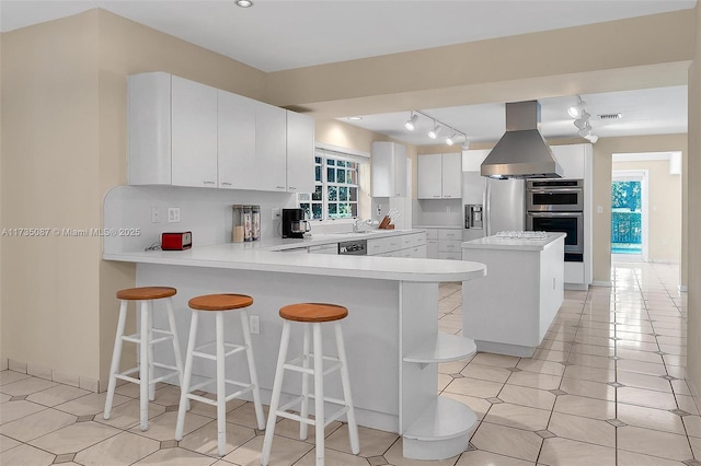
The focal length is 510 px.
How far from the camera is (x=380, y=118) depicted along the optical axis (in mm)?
6535

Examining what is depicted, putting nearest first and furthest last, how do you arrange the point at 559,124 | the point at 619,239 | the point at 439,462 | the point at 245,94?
the point at 439,462 → the point at 245,94 → the point at 559,124 → the point at 619,239

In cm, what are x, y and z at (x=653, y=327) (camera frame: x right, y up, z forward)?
(311, -97, 525)

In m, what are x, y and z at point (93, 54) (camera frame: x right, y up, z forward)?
(-1.66, 1.16, 3.31)

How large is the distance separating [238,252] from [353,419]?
148 centimetres

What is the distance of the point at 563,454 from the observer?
8.19 ft

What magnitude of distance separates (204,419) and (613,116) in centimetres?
596

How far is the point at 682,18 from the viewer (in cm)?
332

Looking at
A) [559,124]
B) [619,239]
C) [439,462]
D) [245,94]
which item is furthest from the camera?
[619,239]

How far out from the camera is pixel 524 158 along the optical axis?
5.27m

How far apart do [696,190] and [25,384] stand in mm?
4628

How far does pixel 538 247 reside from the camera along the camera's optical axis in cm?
412

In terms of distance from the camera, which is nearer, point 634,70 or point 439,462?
point 439,462

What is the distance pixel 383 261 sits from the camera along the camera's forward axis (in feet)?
9.00

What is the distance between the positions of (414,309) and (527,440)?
91 centimetres

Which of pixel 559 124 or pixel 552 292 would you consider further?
pixel 559 124

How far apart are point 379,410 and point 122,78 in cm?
272

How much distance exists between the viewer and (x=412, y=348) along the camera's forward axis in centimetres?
260

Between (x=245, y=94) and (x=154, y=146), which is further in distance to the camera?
(x=245, y=94)

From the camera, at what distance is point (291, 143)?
15.4ft

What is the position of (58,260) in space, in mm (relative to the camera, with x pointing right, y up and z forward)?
(-1992, -191, 3488)

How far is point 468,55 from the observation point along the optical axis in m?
3.93

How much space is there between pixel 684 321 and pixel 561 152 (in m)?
3.11
